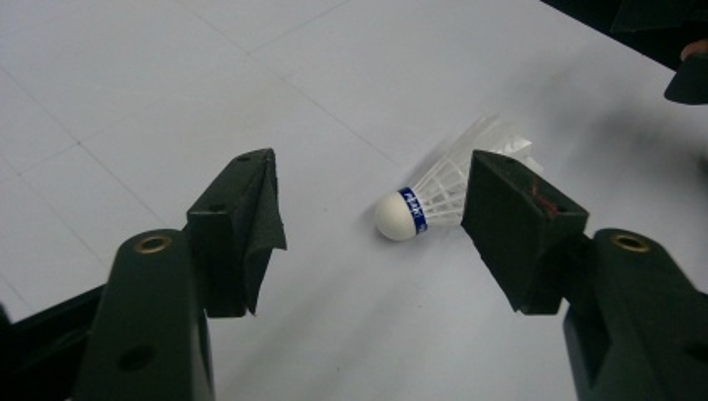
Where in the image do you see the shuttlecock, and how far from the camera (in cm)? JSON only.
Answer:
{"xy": [448, 194], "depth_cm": 18.1}

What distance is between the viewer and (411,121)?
0.25 meters

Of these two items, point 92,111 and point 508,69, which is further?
point 508,69

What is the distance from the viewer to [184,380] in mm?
48

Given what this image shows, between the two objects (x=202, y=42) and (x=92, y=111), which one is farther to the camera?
(x=202, y=42)

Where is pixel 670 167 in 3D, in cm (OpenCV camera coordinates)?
(23.9, -2.5, 27.2)

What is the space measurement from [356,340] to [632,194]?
22.0 cm

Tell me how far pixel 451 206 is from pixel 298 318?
0.09 meters

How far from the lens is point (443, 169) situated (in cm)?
18.6

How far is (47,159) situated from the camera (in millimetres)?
188

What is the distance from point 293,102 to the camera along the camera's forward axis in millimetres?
240

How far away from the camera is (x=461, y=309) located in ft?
0.61

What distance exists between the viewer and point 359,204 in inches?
8.19

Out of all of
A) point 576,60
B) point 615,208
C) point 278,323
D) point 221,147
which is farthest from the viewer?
point 576,60

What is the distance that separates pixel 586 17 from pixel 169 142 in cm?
40.5

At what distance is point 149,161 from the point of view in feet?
0.65

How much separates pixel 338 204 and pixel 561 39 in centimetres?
29.0

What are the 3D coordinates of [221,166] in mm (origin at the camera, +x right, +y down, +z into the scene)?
(-75, -20, 204)
